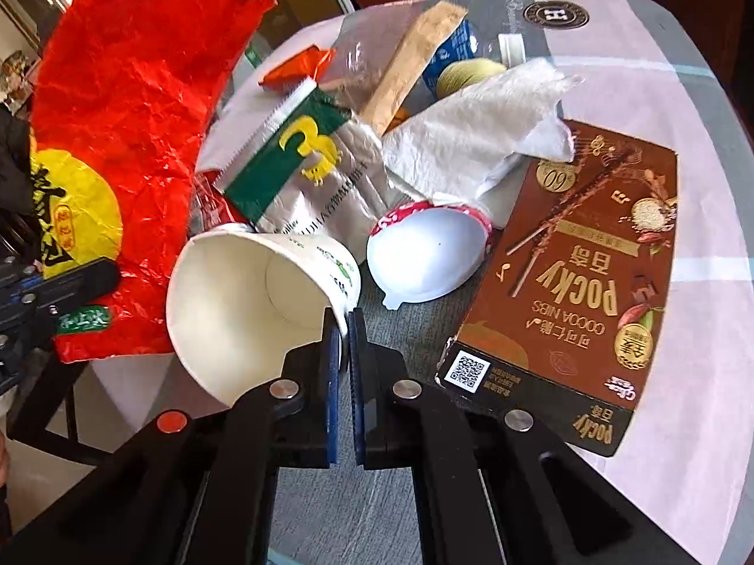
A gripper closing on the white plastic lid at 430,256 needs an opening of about 7.4 cm.
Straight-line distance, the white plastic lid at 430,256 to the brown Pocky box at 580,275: 8.8 cm.
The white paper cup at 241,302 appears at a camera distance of 15.0 cm.
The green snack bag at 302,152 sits 23.6 cm from the camera.
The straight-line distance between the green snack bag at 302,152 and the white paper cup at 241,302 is 12.1 cm.
